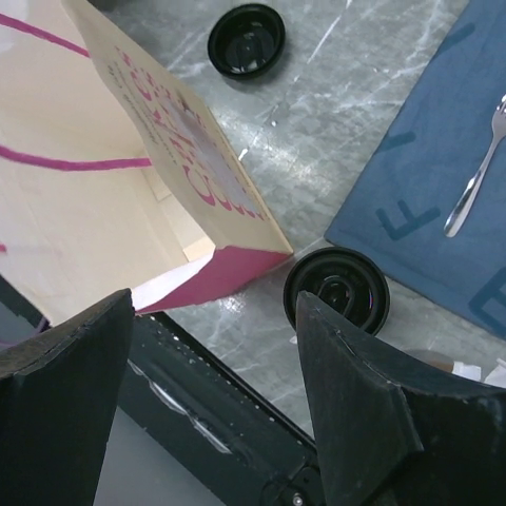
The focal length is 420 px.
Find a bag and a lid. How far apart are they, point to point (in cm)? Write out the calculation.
Bag: pixel (148, 206), depth ≈ 47.9 cm
Lid: pixel (246, 42), depth ≈ 48.1 cm
Offset in the image plane ≈ 22.2 cm
Depth offset = 48.1 − 47.9 = 0.2 cm
Total distance = √(offset in the image plane² + depth offset²) = √(22.2² + 0.2²) = 22.2 cm
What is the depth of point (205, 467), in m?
0.474
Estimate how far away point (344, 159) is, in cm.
45.0
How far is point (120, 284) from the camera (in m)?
0.340
